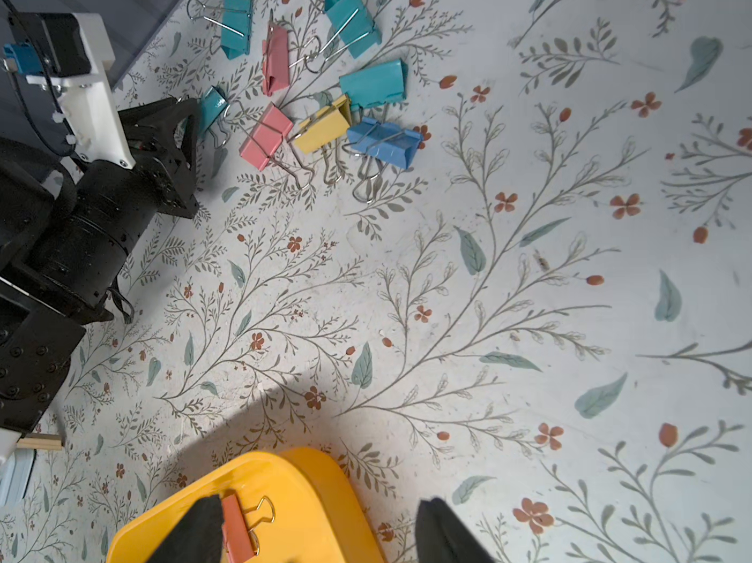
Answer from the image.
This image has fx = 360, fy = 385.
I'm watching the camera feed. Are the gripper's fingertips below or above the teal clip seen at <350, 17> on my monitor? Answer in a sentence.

In the frame, the gripper's fingertips are below the teal clip seen at <350, 17>.

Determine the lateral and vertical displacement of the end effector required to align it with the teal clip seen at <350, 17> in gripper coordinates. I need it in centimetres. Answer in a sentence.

The sideways and vertical offset from the gripper's axis to the teal clip seen at <350, 17> is 2 centimetres to the right and 15 centimetres up.

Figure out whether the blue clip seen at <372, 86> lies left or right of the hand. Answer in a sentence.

The lateral correction needed for the blue clip seen at <372, 86> is to the right.

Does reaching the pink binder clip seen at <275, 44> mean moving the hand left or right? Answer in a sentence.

To reach the pink binder clip seen at <275, 44>, the hand has to go left.

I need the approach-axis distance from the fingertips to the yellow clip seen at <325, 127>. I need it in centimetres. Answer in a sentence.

Along where the gripper points, the separation between its tips and the yellow clip seen at <325, 127> is 26 centimetres.

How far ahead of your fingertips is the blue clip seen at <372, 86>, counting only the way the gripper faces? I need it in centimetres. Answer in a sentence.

The approach depth from the fingertips to the blue clip seen at <372, 86> is about 26 centimetres.

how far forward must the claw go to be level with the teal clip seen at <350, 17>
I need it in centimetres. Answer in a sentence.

The remaining forward travel before the fingers are even with the teal clip seen at <350, 17> is 27 centimetres.

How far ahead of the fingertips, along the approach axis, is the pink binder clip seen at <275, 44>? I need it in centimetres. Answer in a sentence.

Moving straight along its axis, the tool tip reaches the level of the pink binder clip seen at <275, 44> after 33 centimetres.

